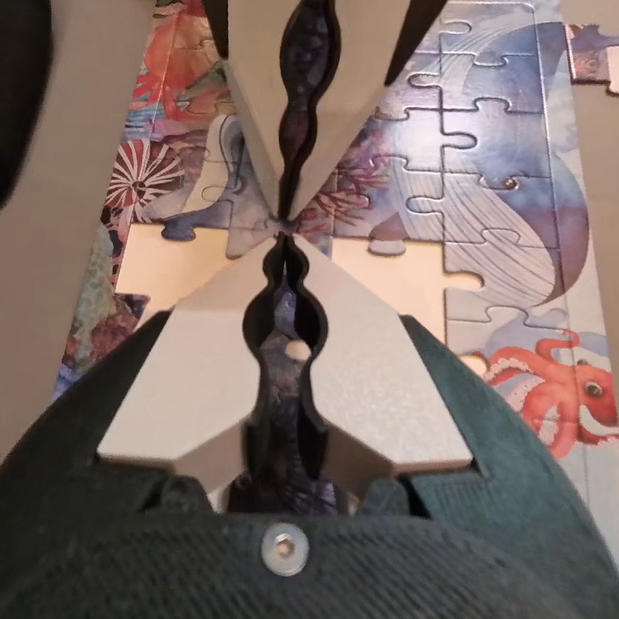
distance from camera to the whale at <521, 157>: 18.1 centimeters
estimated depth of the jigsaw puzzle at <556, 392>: 15.9 centimeters
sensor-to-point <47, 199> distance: 18.0 centimeters
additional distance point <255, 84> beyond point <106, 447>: 7.0 centimeters
